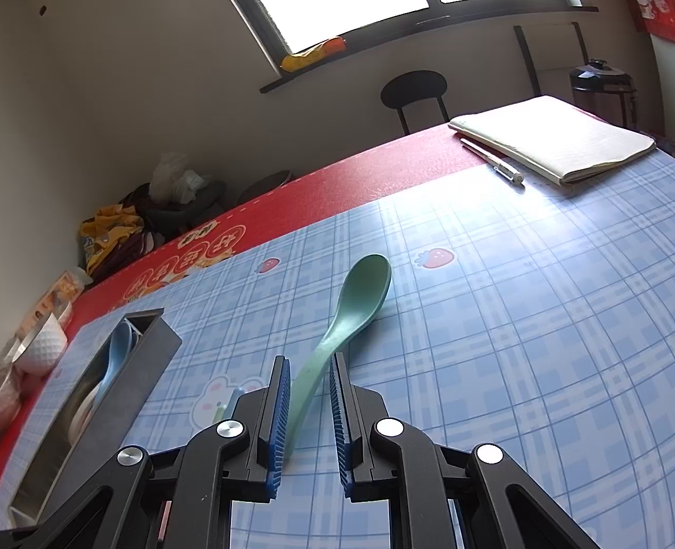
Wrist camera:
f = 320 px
Give me the direct distance from the notebook at (559,136) to the white bowl at (45,345). [millimetres] A rough figure will do. Number only. -> 866
Give me the direct distance from the spot at (77,458) to the pen at (493,159). [millimetres] A rough figure will do. Number only. -> 482
Give me the direct distance from the spot at (458,426) to the spot at (112,184). [millimetres] A rough figure will do. Number only. -> 1536
Give me the direct distance from the spot at (281,271) to the spot at (84,109). [millimetres] A rough figure will do. Number only. -> 1531
Give me the direct distance from the spot at (322,186) to the spot at (84,192). [millimetres] A rough figure will do. Number only. -> 1151
How far does the camera sit from the white bowl at (45,345)? [millimetres] A rough figure will do. Number only. -> 413
From this vantage point, how far off is the spot at (281,271)? [millimetres] A rough figure will do. Number only. -> 320
